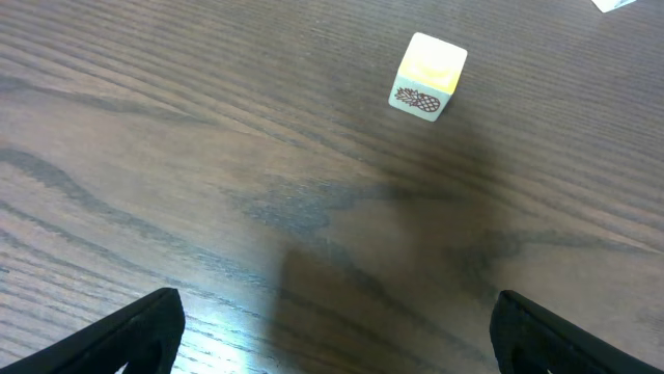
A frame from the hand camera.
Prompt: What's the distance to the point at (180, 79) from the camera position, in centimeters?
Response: 20 cm

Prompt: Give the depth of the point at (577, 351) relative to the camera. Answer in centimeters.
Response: 6 cm

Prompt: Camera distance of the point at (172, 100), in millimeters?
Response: 195 mm

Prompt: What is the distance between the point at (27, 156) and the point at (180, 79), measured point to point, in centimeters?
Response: 9 cm

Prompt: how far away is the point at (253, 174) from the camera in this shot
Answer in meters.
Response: 0.18 m

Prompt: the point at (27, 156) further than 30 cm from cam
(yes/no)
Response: No

